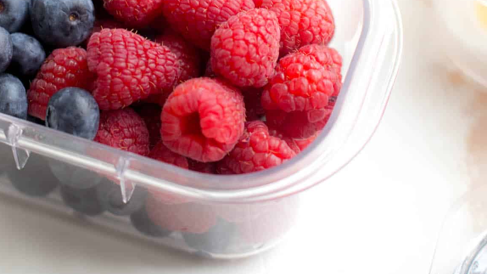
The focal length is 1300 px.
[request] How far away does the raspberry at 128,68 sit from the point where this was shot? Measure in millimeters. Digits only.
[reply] 307
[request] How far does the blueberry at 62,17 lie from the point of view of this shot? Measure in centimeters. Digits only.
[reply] 32.0
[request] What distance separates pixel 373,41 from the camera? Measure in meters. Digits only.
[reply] 0.322
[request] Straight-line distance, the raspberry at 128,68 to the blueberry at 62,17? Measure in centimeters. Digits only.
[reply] 2.4
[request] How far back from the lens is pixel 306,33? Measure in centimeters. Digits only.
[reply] 31.9
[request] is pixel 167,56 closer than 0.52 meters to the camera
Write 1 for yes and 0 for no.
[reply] 1
